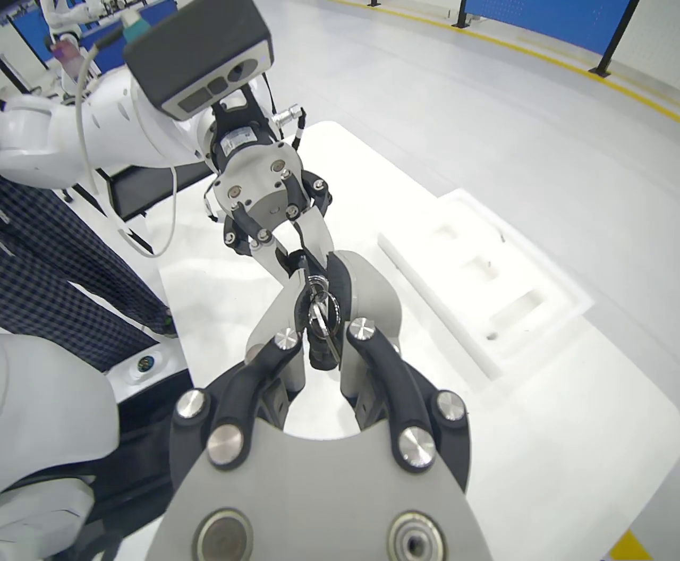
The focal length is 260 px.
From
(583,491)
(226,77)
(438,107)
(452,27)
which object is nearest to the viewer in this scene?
(226,77)

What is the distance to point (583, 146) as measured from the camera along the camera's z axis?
4.415 ft

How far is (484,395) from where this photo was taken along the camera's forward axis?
363mm

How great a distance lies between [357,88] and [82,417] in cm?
244.7

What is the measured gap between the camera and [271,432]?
0.207 feet

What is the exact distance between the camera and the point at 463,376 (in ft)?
1.243

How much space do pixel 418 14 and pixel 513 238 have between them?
3668mm

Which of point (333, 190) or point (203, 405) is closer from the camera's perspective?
point (203, 405)

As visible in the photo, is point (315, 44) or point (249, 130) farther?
point (315, 44)

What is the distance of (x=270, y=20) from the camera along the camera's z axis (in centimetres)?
325.6

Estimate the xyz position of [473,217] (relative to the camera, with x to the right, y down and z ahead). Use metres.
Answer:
(0.276, -0.110, 0.467)

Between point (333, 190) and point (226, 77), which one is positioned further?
point (333, 190)

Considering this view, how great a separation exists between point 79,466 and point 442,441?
0.536 m

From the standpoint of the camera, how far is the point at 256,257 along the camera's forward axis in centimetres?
18.5

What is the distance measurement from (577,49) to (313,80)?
7.409ft

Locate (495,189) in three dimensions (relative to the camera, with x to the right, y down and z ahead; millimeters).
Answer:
(890, -454, 1288)

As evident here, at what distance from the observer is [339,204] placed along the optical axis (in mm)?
582

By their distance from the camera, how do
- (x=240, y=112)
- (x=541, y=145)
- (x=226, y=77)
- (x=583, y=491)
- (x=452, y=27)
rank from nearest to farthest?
(x=226, y=77)
(x=240, y=112)
(x=583, y=491)
(x=541, y=145)
(x=452, y=27)

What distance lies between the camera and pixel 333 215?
1.864 feet

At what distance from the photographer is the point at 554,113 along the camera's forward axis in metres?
1.521

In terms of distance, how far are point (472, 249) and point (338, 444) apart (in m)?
0.465

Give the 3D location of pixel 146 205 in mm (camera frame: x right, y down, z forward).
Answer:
(-715, -277, 987)

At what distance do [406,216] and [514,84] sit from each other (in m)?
2.203
